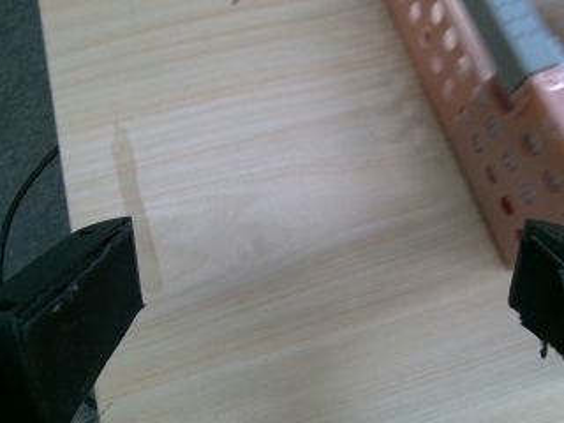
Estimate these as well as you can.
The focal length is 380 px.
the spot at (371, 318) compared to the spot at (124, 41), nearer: spot at (371, 318)
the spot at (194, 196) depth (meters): 0.189
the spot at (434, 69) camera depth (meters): 0.187
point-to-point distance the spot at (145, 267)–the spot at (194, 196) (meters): 0.040
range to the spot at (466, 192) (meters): 0.188
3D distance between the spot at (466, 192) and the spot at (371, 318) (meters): 0.079
